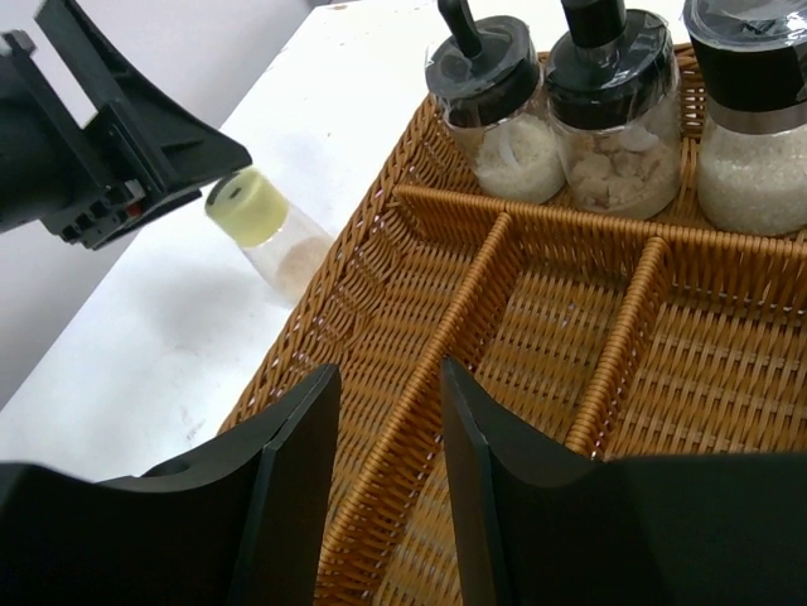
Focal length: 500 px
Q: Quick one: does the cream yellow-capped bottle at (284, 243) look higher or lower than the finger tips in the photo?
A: higher
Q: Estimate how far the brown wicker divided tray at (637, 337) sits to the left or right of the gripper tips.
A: 119 millimeters to the right
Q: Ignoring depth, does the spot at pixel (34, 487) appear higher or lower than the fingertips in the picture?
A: lower
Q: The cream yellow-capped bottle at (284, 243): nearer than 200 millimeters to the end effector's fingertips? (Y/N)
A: N
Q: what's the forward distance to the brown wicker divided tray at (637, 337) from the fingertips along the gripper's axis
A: 62 millimeters
